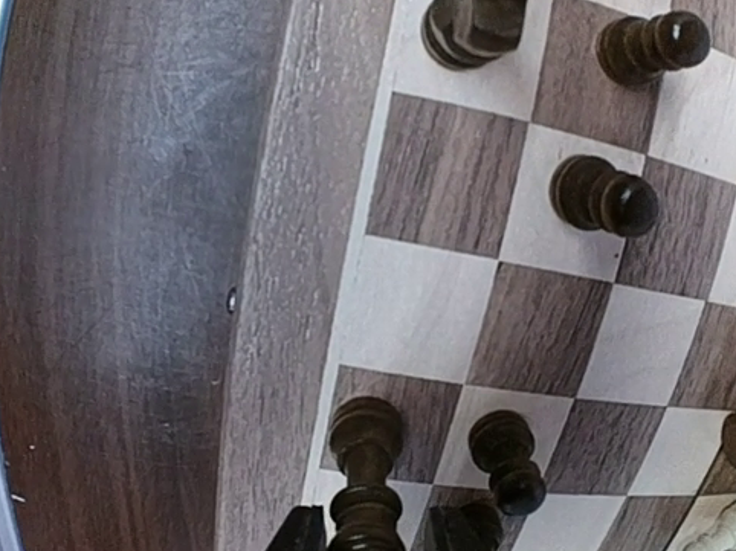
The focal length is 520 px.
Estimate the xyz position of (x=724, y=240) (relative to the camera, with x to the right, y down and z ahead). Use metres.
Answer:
(0.090, -0.008, 0.110)

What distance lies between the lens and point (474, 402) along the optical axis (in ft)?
0.40

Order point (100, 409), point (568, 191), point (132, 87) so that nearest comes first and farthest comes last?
point (568, 191) < point (132, 87) < point (100, 409)

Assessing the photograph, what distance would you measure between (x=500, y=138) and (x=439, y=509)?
0.248 feet

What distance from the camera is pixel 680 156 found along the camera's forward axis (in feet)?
0.34

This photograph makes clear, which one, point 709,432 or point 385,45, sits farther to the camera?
point 709,432

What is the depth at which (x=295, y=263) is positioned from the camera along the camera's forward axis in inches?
4.37

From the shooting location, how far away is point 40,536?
16.7 centimetres

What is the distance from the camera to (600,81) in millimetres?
100

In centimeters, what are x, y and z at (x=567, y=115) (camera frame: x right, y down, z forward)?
(4.3, -3.4, 10.2)

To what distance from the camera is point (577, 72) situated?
0.10m

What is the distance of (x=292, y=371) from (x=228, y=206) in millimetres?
47

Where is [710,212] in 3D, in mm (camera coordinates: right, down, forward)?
(84, -15, 108)

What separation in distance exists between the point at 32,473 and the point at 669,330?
215 mm

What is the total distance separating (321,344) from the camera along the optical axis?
0.12 meters

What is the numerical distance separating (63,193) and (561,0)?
0.14 meters

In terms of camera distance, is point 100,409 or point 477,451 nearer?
point 477,451

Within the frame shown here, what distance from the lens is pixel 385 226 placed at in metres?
0.11

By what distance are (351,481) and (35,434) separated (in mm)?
126

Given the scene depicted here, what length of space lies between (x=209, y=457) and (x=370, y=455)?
73 millimetres

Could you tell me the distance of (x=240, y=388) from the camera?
4.70 inches

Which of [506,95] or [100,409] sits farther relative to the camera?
[100,409]

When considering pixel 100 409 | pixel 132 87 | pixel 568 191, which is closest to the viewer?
pixel 568 191
